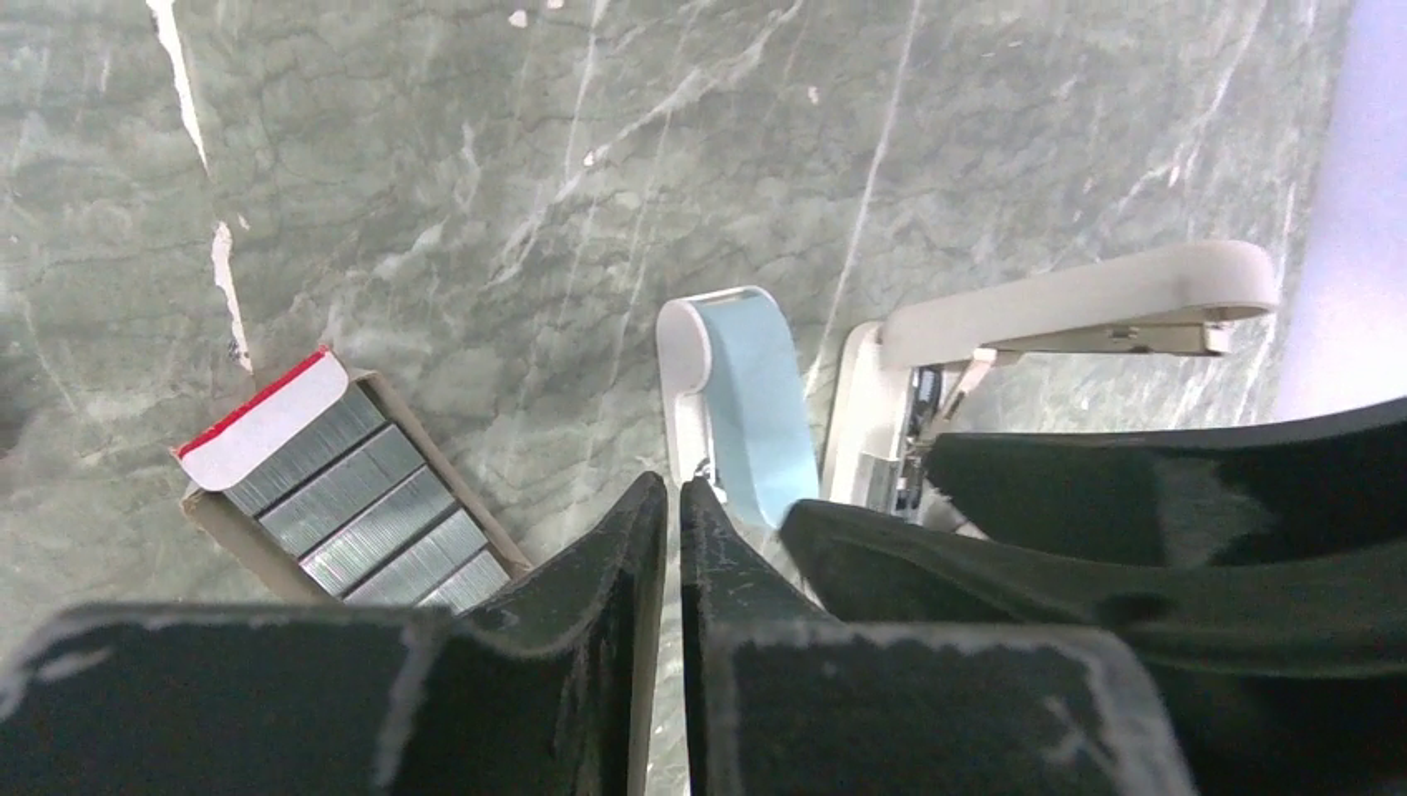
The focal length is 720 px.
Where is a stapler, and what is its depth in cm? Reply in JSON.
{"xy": [730, 377], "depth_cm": 18.4}
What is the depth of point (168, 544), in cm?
15.1
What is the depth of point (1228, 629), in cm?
7.6
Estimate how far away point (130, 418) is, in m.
0.143
